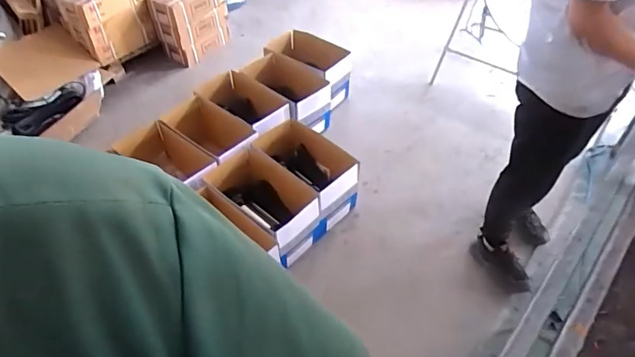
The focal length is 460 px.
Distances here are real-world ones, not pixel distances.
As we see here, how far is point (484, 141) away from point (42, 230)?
6.981 feet

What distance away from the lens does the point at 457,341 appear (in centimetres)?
158.4

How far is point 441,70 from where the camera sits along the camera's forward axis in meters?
2.524

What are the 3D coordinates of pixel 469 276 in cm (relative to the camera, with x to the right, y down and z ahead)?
(56.9, 36.5, 171.2)

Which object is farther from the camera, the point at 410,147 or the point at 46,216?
the point at 410,147

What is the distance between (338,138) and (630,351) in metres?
1.587

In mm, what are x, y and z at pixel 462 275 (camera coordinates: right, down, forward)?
(543, 364, 1716)

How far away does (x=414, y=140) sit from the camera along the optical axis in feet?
7.192

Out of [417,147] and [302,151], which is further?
[417,147]

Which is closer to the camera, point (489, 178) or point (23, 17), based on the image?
point (489, 178)

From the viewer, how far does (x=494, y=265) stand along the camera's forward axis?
171.0cm

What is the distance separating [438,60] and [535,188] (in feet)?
3.987

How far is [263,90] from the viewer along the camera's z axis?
214.4 cm

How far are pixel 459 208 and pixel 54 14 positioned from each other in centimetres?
226.0

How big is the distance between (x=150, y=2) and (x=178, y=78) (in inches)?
19.14

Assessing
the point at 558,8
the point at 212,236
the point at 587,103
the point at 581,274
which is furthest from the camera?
the point at 587,103

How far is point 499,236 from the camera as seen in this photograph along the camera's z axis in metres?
1.705

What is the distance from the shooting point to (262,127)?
76.18 inches

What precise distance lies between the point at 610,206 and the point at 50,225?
3.484ft

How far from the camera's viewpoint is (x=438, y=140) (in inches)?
85.28

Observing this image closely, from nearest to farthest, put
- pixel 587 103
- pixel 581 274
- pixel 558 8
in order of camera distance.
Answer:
pixel 581 274, pixel 558 8, pixel 587 103

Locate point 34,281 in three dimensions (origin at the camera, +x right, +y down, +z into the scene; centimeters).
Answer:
(-10.3, 3.8, 16.7)

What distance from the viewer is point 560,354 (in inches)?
30.25
